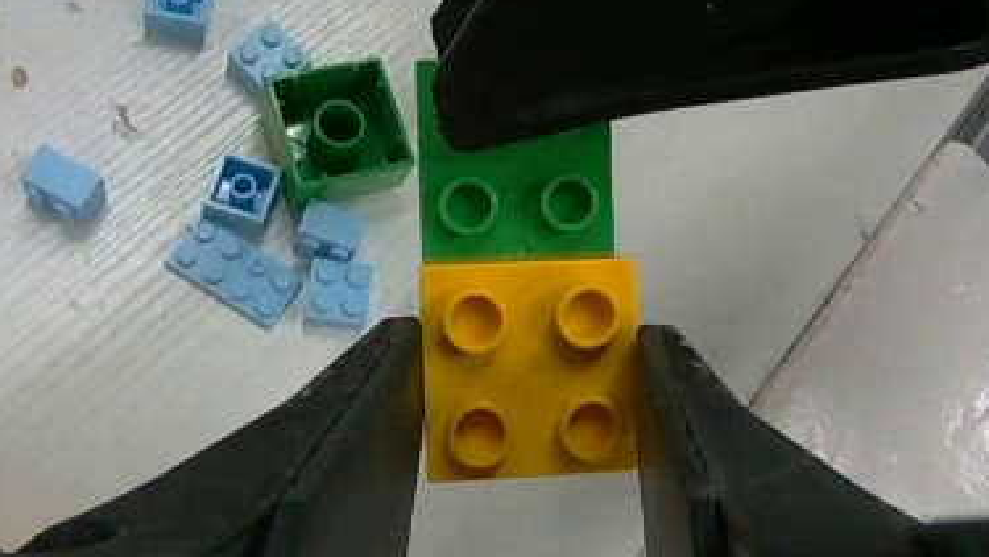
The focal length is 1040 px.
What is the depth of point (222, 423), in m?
0.257
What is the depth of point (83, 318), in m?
0.252
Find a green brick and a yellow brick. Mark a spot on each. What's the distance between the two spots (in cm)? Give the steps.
Green brick: at (523, 201), depth ≈ 16.3 cm
Yellow brick: at (528, 365), depth ≈ 15.2 cm
Difference in the image plane ≈ 2.4 cm
Depth difference = 16.3 - 15.2 = 1.1 cm
Total distance = √(difference in the image plane² + depth difference²) = √(2.4² + 1.1²) = 2.6 cm
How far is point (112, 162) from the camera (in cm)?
26.5
